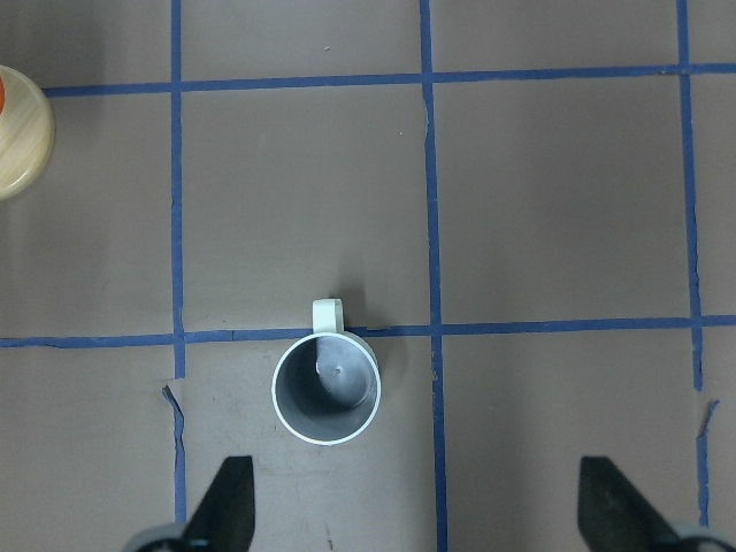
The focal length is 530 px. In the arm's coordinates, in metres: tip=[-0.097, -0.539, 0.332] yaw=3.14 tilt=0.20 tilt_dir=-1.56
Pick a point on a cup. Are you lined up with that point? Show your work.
Cup: pixel (326, 388)
Spot straight below the gripper: (390, 371)
Offset right in the image ≈ -0.060 m
Offset up in the image ≈ -0.014 m
Image right, in the arm's axes = (cos(yaw), sin(yaw)) = (cos(3.14), sin(3.14)) = (-1.000, 0.002)
Image up, in the arm's axes = (-sin(yaw), cos(yaw)) = (-0.002, -1.000)
Move = offset right × image right + offset up × image up = -0.060 × (-1.000, 0.002) + (-0.014) × (-0.002, -1.000) = (0.060, 0.014) m
Target = tip + move = (-0.097, -0.539) + (0.060, 0.014) = (-0.037, -0.525) m
Length of the move = √(0.060² + 0.014²) = 0.062 m
Lined up (within 0.02 m)? 0.062 ≥ 0.02, so no
